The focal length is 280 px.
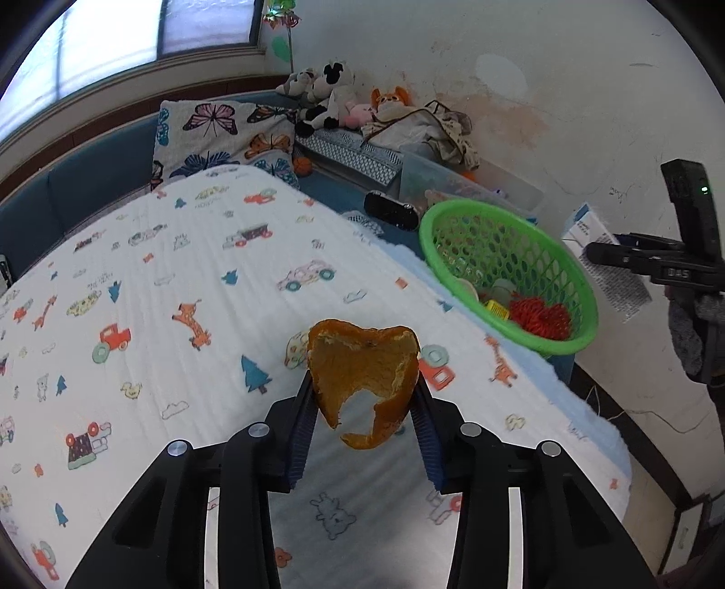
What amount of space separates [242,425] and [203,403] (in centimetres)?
3.1

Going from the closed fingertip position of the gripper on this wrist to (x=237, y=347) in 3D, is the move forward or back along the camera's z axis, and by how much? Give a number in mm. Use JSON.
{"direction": "forward", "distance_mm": 52}

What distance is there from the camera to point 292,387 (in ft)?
0.56

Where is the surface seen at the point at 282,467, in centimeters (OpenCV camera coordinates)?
(-2.0, 4.1, 6.1)

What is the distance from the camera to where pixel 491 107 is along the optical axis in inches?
27.13

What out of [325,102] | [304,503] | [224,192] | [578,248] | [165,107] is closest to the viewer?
[304,503]

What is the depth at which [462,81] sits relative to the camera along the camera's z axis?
2.280ft

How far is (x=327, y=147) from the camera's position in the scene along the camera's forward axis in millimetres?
1002

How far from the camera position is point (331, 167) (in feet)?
3.44

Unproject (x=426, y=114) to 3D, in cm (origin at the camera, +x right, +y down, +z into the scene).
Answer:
(22.1, -66.7, 77.3)

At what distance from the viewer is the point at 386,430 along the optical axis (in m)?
0.10

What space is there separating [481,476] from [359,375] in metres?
0.06

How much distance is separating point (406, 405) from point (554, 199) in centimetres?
95.8

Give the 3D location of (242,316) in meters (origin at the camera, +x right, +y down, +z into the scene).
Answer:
(-0.091, 0.006, 0.200)

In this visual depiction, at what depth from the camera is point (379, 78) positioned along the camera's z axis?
887mm

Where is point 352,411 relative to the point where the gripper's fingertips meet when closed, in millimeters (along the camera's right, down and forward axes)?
(-5, 29, 35)

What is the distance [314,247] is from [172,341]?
0.16 meters

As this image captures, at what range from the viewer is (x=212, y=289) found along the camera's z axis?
214 mm

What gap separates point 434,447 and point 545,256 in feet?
1.41

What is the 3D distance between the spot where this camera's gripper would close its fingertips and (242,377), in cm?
8.8

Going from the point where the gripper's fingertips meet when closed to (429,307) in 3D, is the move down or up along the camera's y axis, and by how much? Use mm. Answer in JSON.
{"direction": "up", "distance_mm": 36}

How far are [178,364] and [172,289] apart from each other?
0.08 m

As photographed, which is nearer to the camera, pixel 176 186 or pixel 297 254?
pixel 297 254

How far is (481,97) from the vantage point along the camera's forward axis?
690 mm

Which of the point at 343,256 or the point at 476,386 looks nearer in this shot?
the point at 476,386

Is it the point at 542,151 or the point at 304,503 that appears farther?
the point at 542,151

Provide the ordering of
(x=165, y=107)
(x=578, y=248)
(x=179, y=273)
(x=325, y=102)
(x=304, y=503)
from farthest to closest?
1. (x=325, y=102)
2. (x=165, y=107)
3. (x=179, y=273)
4. (x=578, y=248)
5. (x=304, y=503)
